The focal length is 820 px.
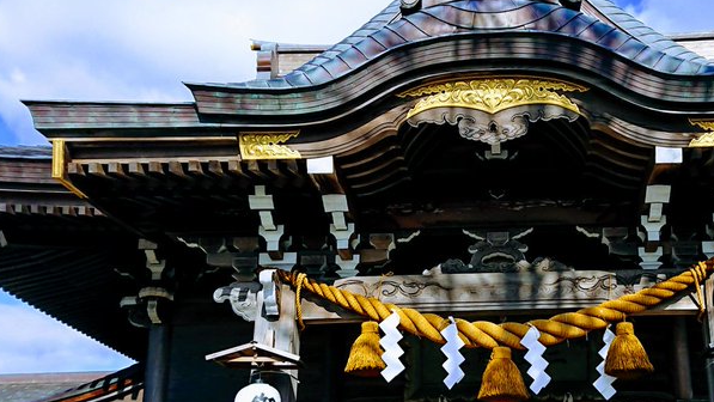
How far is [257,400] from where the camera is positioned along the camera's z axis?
755 cm

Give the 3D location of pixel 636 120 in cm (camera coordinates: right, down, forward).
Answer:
(250, -73, 708)

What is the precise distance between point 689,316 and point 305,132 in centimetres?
409

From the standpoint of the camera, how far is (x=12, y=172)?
8.90 m

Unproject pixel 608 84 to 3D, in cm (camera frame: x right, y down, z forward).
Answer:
(223, -105, 709)

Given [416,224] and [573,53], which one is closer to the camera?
[573,53]

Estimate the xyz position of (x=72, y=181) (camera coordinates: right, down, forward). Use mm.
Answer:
(-2598, -165, 8152)

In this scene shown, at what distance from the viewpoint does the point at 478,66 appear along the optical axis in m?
7.31

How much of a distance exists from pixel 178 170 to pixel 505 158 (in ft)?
9.85

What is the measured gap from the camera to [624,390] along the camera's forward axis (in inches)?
340

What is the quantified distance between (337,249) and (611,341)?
2882mm

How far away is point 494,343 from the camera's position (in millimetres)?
7391

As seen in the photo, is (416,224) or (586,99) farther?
(416,224)

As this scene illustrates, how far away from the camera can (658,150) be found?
701cm

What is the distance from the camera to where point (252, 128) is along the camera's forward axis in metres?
7.72

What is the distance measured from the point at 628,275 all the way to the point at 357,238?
2766mm

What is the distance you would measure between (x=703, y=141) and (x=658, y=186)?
25.5 inches

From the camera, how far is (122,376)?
11.1 meters

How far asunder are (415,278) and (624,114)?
2496mm

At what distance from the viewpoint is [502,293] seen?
7.62 m
